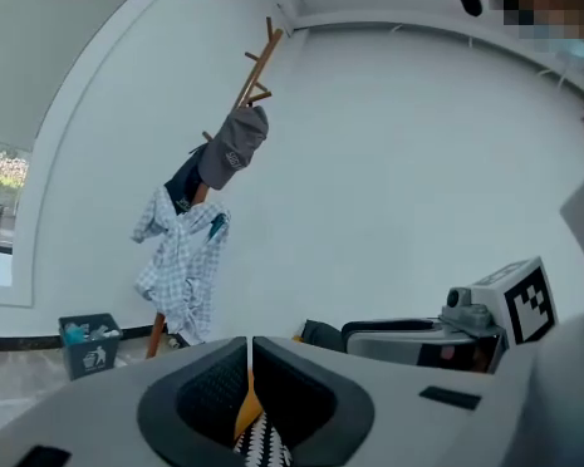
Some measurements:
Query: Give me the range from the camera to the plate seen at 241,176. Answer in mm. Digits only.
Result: Plate not found
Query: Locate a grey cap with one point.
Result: 232,147
